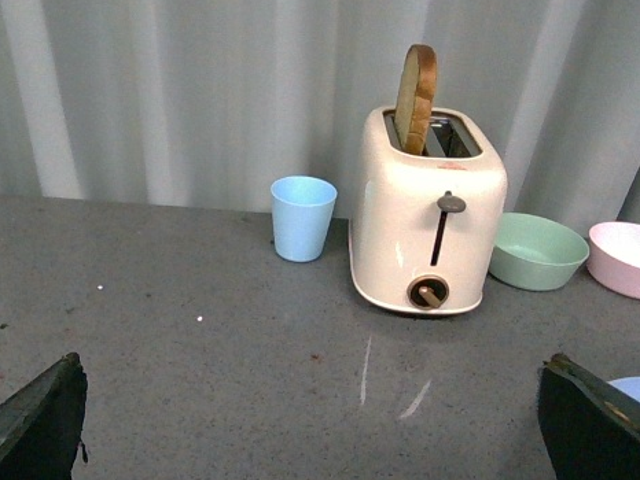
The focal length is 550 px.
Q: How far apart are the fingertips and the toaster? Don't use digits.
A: Four hundred twenty-seven millimetres
